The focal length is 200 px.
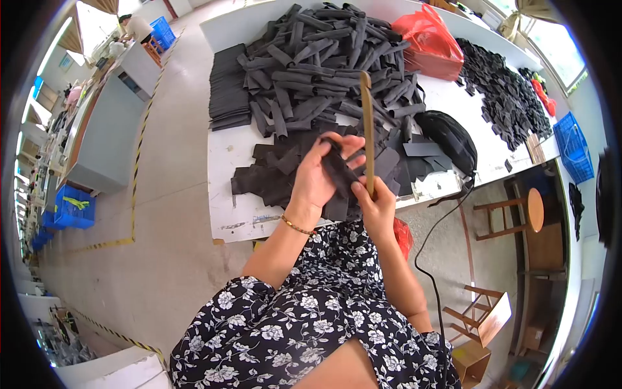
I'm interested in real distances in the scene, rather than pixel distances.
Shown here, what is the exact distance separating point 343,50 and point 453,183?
0.570 m

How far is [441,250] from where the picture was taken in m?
1.209

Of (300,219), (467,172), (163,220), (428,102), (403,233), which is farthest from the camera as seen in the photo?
(163,220)

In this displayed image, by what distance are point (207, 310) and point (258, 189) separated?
37.8 cm

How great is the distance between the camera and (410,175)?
0.550 m

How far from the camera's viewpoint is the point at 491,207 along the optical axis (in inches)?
47.67

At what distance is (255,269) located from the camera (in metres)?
0.359

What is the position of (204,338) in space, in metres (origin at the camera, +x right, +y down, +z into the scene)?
(-0.139, 0.187, 0.188)

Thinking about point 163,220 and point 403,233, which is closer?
point 403,233

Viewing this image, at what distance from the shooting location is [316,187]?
0.341 metres

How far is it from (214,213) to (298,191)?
35.9cm

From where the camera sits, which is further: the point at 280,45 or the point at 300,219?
the point at 280,45

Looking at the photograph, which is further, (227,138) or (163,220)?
(163,220)

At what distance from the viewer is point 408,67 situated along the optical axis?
0.627 meters

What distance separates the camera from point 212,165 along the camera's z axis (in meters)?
0.612

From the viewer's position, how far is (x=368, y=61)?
522mm

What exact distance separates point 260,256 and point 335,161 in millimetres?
223

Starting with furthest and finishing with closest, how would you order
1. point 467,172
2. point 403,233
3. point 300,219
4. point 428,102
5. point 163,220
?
point 163,220
point 403,233
point 428,102
point 467,172
point 300,219

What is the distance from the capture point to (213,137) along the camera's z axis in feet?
2.099

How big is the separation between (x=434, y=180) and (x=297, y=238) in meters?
0.486

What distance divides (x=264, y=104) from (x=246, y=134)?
12.9cm

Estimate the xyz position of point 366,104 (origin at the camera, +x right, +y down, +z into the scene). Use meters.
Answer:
(0.076, -0.124, 0.238)

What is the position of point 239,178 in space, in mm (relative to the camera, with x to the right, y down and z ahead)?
(-209, -57, 568)
